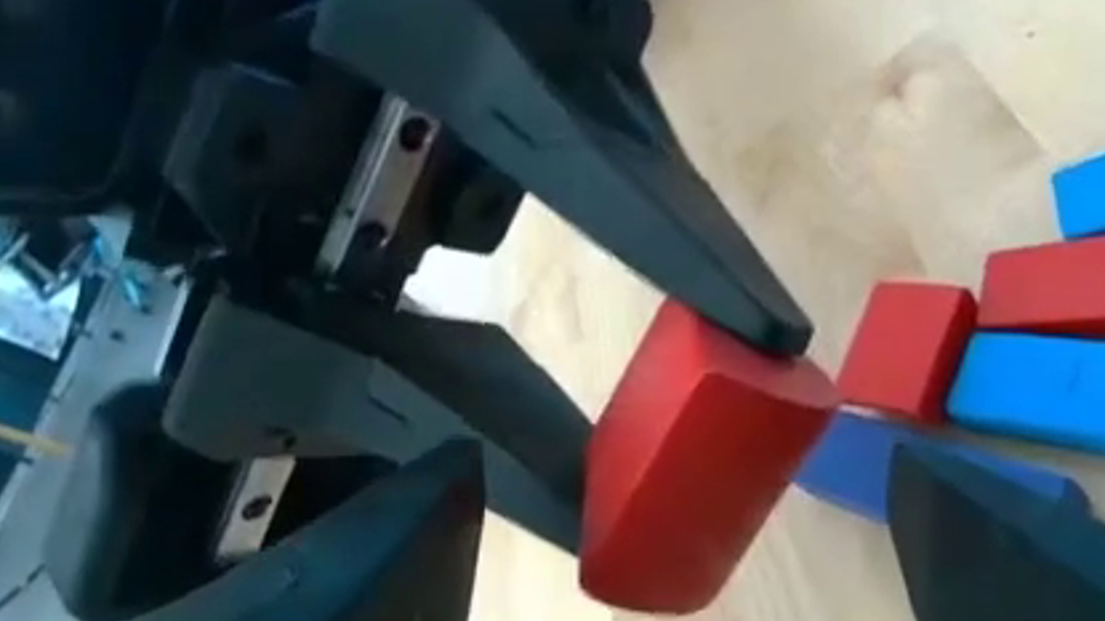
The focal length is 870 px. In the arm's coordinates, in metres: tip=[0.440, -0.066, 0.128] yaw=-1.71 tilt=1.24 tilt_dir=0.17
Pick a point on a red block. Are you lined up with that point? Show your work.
Red block: at (698, 454)
Where the gripper would land, going straight down: (698, 481)
Gap right in the image ~ 0.010 m
Gap up in the image ~ -0.008 m (measured parallel to the ground, though from here the point appears above the landing spot)
Image right, in the arm's axes = (cos(yaw), sin(yaw)) = (cos(-1.71), sin(-1.71)) = (-0.139, -0.990)
Image up, in the arm's axes = (-sin(yaw), cos(yaw)) = (0.990, -0.139)
Move = gap right * image right + gap up * image up = 0.010 * (-0.139, -0.990) + (-0.008) * (0.990, -0.139) = (-0.009, -0.009) m
New position = tip + move = (0.440, -0.066) + (-0.009, -0.009) = (0.431, -0.075) m
Length of the move = sqrt((-0.009)**2 + (-0.009)**2) = 0.013 m
Lined up (within 0.02 m)? 0.013 < 0.02, so yes
